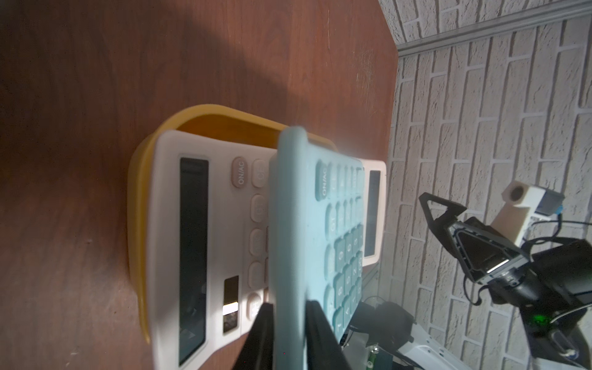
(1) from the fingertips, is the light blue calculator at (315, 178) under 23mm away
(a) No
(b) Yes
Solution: a
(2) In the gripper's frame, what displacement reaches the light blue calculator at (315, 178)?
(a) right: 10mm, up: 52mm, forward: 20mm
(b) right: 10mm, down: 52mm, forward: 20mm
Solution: a
